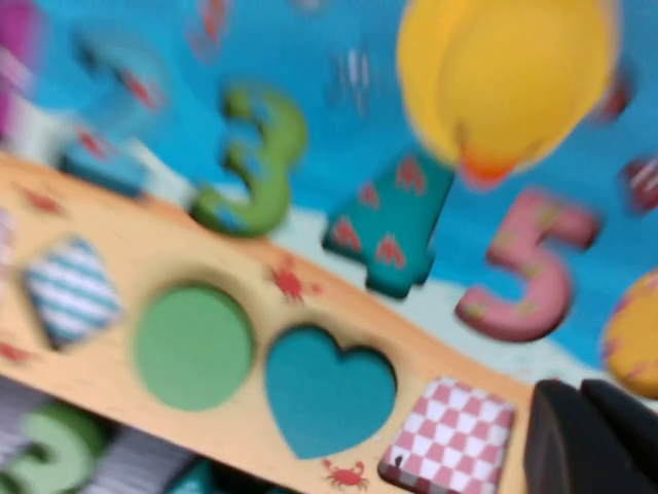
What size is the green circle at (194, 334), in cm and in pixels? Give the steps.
True size: about 3.5 cm
Edges: (194, 285), (194, 410)
Size in the image = 410 - 285 = 125 px
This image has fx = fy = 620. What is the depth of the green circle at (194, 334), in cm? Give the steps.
Depth = focal length * true size / size in the image = 620 * 3.5 / 125 = 17.4 cm
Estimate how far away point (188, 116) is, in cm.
16.3
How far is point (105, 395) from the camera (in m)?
0.181
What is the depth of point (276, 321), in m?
0.170
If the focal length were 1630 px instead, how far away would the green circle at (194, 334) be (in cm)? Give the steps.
Depth = focal length * true size / size in the image = 1630 * 3.5 / 125 = 45.6 cm
